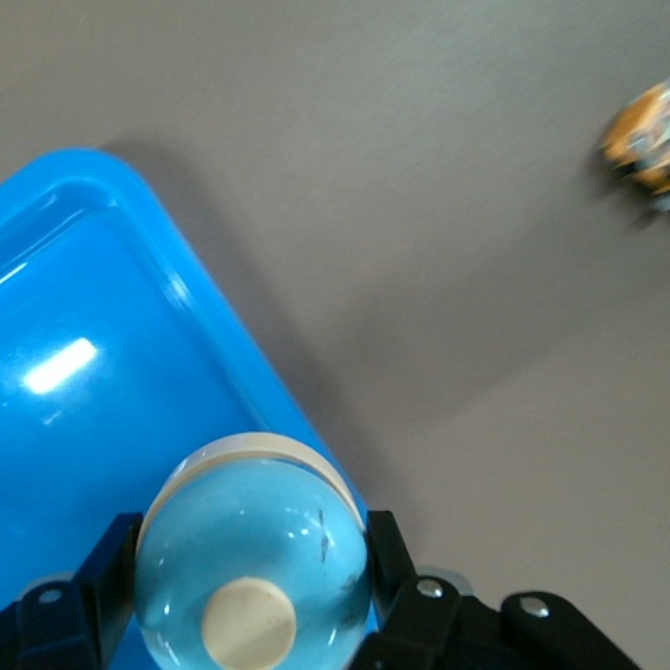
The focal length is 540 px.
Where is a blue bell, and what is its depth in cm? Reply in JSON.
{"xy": [254, 560], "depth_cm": 12.3}
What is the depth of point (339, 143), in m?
0.250
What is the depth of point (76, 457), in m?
0.275
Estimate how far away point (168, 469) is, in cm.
27.5
